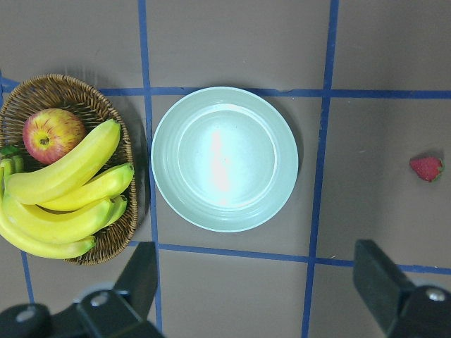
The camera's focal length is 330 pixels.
Query: Is the strawberry at [428, 168] in the direction the gripper goes when it moves left in the camera image?
1: no 2: yes
Result: 1
Query: From the camera's view, which side of the strawberry at [428, 168], left or right, is nearer to the gripper?
1: right 2: left
Result: 2
